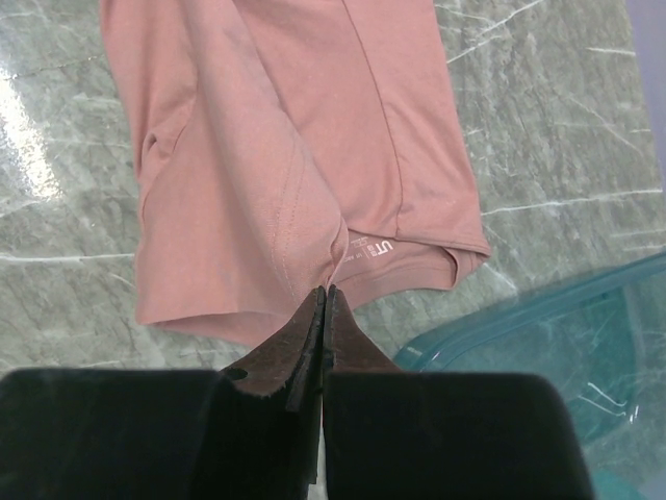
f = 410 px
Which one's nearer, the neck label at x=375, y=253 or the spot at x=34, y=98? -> The spot at x=34, y=98
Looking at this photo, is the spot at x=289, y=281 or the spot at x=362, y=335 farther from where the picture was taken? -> The spot at x=289, y=281
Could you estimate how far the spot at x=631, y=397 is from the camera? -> 0.461 m
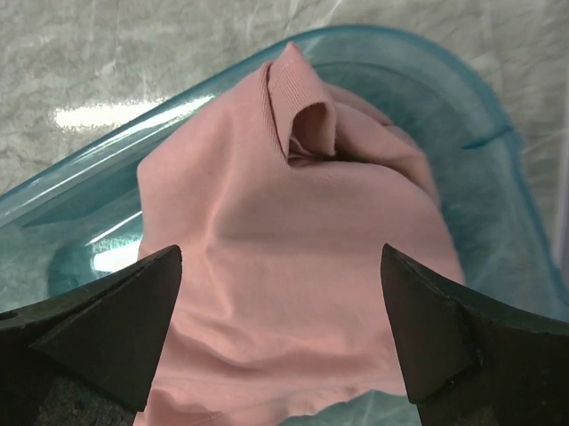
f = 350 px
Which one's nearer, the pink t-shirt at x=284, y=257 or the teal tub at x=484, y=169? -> The pink t-shirt
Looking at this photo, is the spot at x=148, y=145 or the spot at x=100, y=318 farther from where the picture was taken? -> The spot at x=148, y=145
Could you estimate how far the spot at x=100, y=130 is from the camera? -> 0.250 m
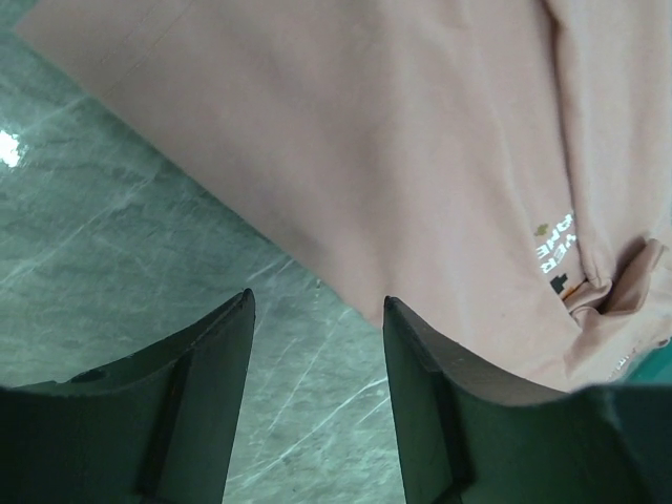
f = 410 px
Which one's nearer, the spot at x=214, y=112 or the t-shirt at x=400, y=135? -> The spot at x=214, y=112
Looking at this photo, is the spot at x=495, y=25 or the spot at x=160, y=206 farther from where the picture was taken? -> The spot at x=495, y=25
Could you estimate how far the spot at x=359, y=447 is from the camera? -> 0.316 m
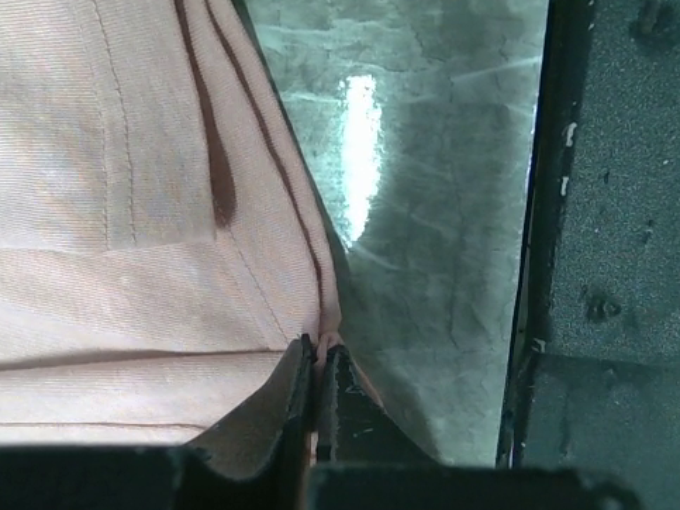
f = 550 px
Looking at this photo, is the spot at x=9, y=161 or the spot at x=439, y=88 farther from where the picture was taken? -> The spot at x=9, y=161
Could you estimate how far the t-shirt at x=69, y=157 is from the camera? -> 0.139 m
